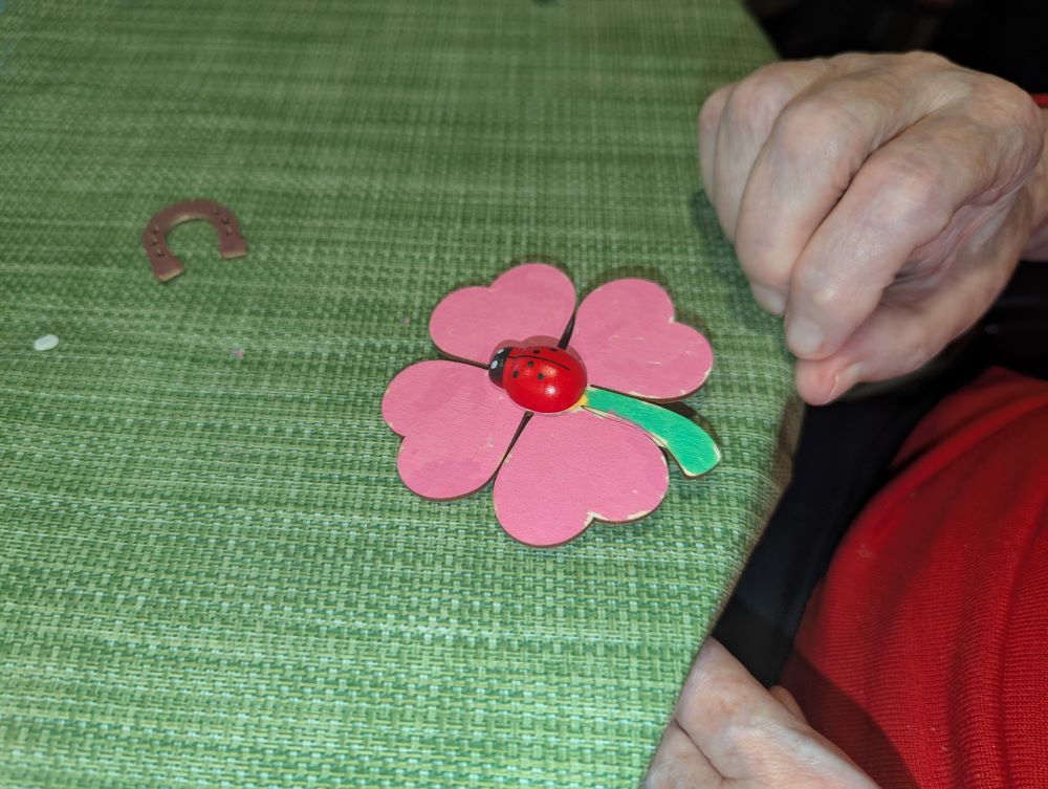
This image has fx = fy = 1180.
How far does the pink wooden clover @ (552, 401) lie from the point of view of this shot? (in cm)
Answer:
26.1
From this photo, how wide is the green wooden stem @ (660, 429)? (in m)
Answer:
0.008
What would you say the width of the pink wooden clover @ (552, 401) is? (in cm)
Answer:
7.1
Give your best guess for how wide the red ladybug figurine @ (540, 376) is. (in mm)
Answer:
15
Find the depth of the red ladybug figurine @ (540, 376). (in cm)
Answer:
26.0
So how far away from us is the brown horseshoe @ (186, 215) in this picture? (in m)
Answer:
0.301
